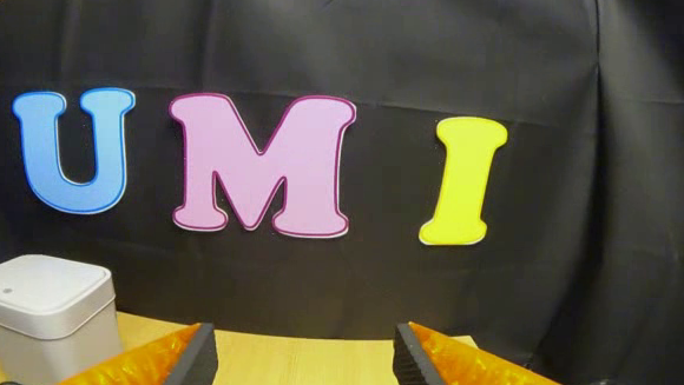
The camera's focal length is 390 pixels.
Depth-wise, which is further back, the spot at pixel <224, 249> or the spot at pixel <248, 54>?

spot at pixel <224, 249>

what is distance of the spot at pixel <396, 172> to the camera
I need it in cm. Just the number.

76.6

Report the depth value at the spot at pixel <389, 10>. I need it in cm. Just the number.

66.2

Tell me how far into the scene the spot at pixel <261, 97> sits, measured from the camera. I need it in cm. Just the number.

69.5

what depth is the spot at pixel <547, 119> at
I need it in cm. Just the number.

75.9

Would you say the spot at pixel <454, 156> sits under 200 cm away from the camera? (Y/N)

Y

